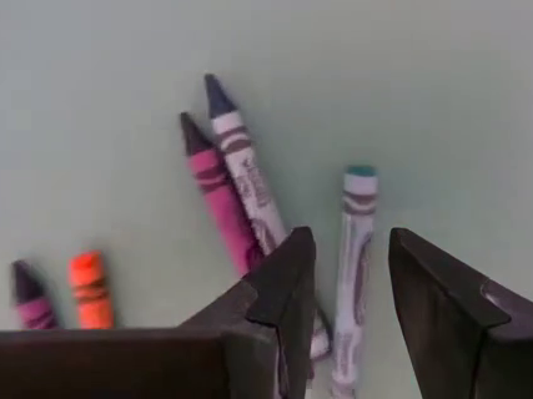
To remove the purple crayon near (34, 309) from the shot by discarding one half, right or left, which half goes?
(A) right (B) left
(B)
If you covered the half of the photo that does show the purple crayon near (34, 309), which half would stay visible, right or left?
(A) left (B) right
(B)
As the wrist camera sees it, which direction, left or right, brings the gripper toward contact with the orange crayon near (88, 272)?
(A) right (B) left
(B)
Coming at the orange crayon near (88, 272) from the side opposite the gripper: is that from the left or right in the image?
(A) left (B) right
(A)
